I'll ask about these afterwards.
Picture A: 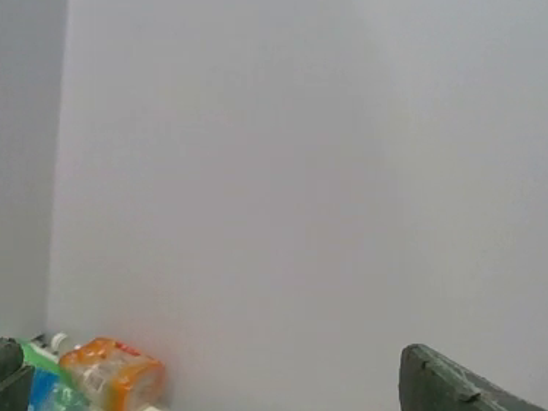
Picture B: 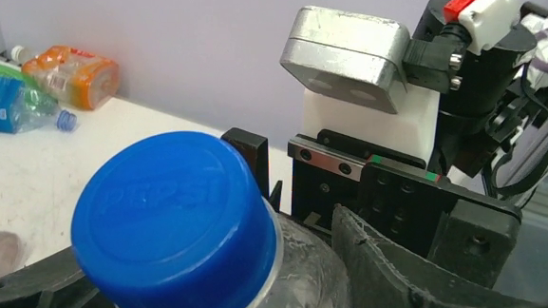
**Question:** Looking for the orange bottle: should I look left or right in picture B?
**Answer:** left

